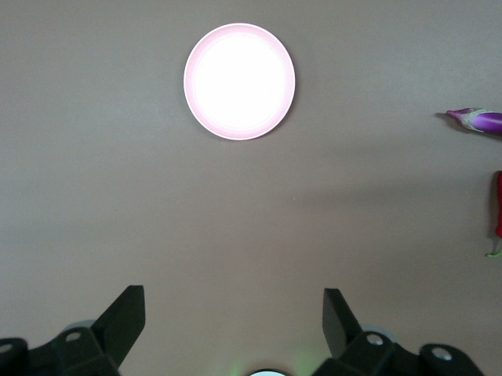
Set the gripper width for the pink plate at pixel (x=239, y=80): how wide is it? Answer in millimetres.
198 millimetres
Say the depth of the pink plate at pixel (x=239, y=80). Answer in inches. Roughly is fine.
22 inches
